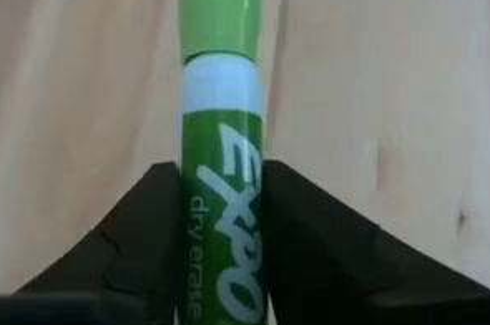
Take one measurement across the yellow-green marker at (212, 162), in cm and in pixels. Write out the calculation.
Physical size ≈ 1.4 cm
Edges: (181, 162), (263, 162)
Size in pixels = 263 - 181 = 82 px
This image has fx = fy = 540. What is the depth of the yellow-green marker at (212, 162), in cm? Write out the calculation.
Depth = focal length * physical size / size in pixels = 540 * 1.4 / 82 = 9.2 cm
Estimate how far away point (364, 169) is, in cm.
19.3
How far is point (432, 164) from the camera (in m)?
0.199
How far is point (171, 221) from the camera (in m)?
0.079
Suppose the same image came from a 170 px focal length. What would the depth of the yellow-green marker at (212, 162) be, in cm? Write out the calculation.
Depth = focal length * physical size / size in pixels = 170 * 1.4 / 82 = 2.9 cm
